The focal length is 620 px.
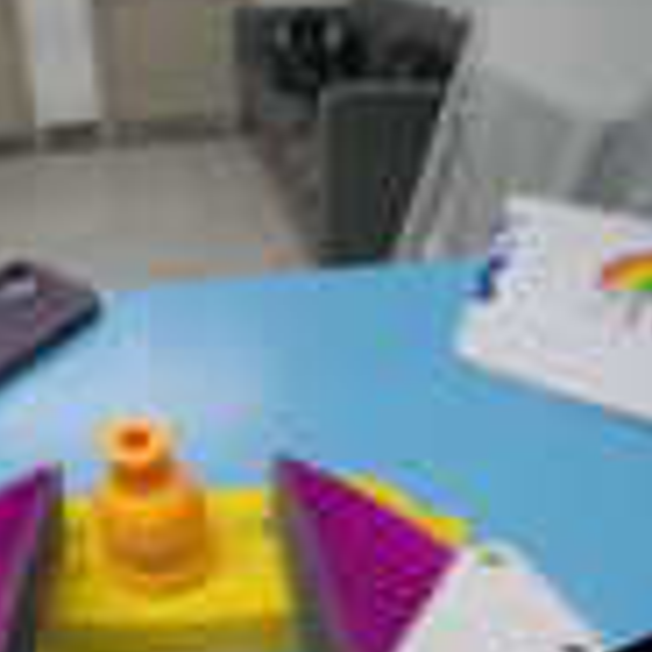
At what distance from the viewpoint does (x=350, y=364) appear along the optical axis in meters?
0.319

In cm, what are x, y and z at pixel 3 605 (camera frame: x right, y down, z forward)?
(-5.2, 5.2, 9.1)

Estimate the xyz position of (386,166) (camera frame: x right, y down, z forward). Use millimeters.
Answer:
(175, -421, 1647)

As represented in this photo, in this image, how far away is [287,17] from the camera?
289.8 centimetres

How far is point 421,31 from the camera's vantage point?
7.238ft

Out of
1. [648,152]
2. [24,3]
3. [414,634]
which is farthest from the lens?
[24,3]

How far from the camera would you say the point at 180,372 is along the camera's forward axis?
305 mm

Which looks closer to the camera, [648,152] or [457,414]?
[457,414]

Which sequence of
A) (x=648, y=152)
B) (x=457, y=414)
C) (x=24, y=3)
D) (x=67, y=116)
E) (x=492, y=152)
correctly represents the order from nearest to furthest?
(x=457, y=414) → (x=648, y=152) → (x=492, y=152) → (x=24, y=3) → (x=67, y=116)

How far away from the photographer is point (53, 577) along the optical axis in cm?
16.6

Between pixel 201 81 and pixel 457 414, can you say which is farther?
pixel 201 81

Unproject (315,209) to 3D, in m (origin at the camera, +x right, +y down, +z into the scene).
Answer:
(-0.026, -0.345, 1.839)

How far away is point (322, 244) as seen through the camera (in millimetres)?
1745

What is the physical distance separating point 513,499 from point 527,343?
0.105 meters

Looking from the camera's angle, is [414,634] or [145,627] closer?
[414,634]

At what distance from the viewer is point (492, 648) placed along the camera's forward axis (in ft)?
0.279

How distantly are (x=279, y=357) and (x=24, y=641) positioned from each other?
22.9 cm

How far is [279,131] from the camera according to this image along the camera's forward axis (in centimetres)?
214.7

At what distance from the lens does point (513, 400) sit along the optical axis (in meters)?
0.302

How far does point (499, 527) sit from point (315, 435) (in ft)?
0.307

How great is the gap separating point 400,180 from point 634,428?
147.3 centimetres

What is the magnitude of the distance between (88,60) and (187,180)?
39.03 inches

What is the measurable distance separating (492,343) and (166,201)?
2396 millimetres
